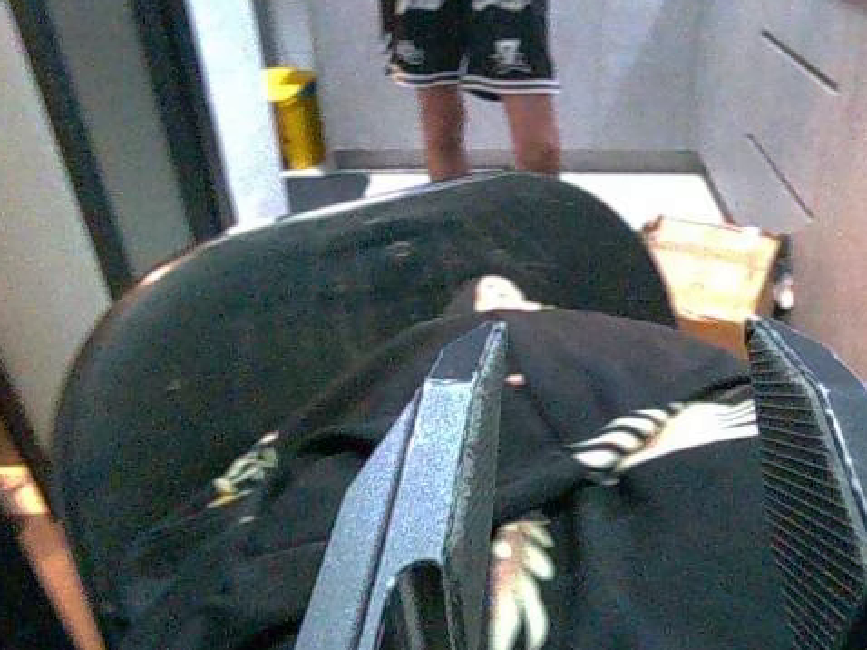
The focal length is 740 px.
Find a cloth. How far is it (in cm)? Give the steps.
Position in the image: (459, 28)
Opposite edges: (385, 40), (546, 29)
Span in the image = √((546 − 385)² + (40 − 29)²) = 161 px
Physical span ≈ 25.6 cm
Depth = focal length × physical span ÷ span in the image = 740 × 25.6 ÷ 161 = 117.7 cm
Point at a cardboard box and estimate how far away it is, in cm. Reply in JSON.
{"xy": [713, 265], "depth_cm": 126.2}
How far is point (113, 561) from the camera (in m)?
0.365
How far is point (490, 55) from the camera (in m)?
1.162
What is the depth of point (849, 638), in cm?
7.1
